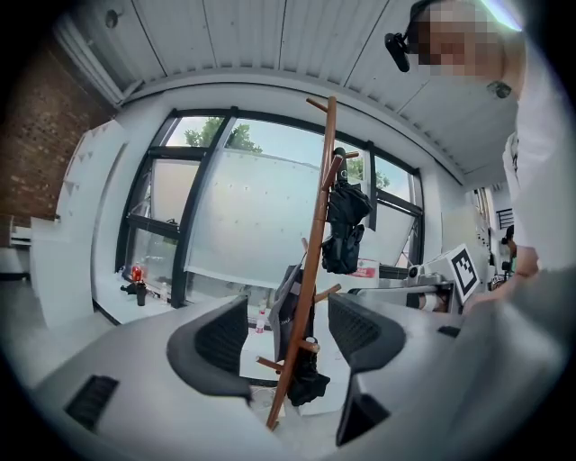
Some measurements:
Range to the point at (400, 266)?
54.9 in
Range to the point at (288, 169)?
50.1 in
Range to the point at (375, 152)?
54.6 in
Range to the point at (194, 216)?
42.9 in
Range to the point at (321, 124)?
52.5 in
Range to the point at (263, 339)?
35.4 in
